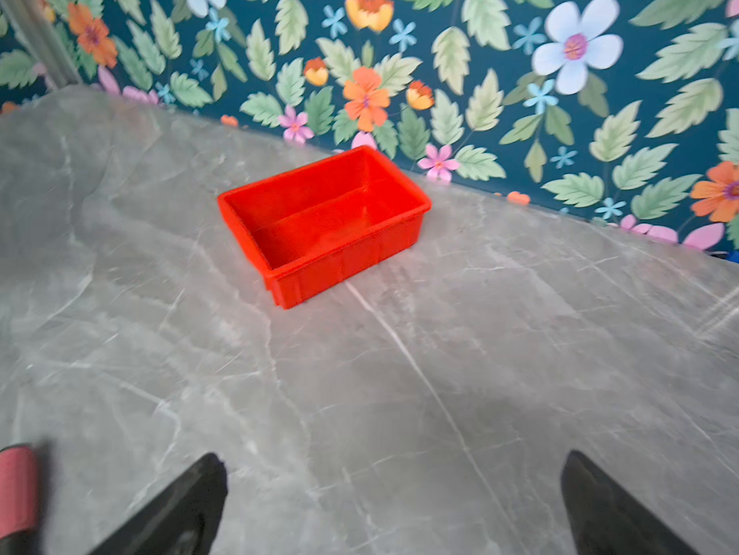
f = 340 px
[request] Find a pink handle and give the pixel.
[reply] (12,494)
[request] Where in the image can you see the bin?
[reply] (346,261)
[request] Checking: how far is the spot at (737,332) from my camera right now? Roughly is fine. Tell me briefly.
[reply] That's 14 in.
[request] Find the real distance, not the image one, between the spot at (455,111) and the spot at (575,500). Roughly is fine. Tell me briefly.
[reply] Somewhere around 18 in.
